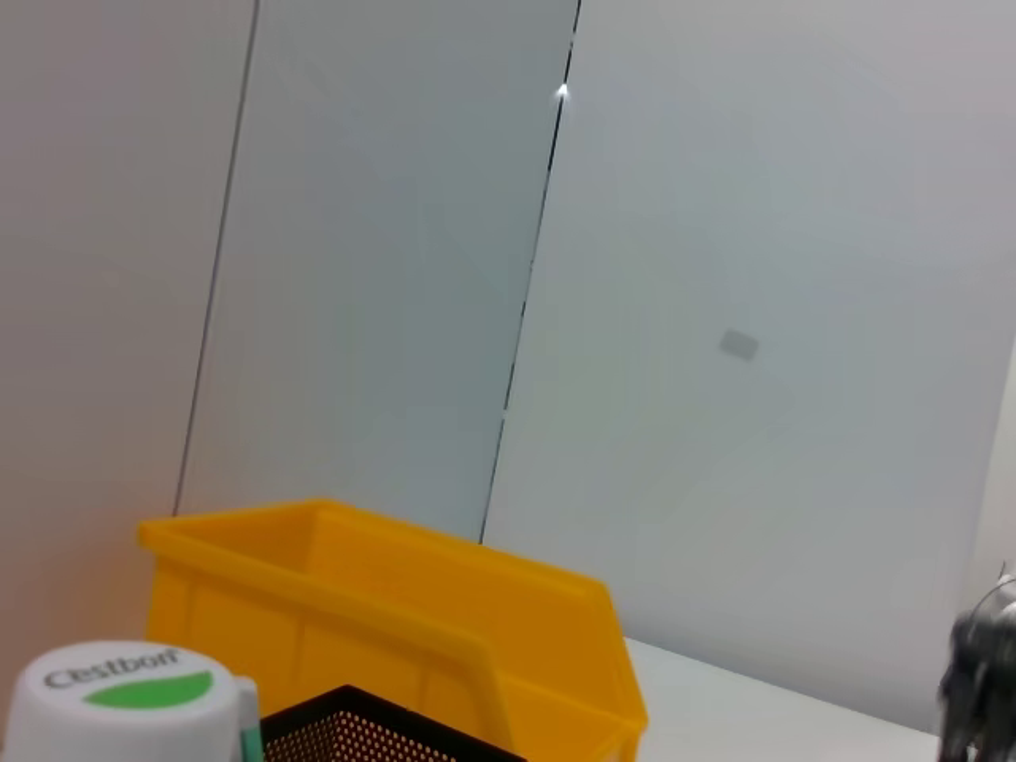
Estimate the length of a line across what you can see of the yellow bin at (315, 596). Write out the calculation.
Real span ≈ 23.2 cm
Opposite edges: (155, 580), (630, 668)
Span in pixels = √((630 − 155)² + (668 − 580)²) = 483 px
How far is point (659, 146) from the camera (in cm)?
86.2
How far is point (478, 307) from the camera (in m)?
0.827
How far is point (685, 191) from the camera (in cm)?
85.3
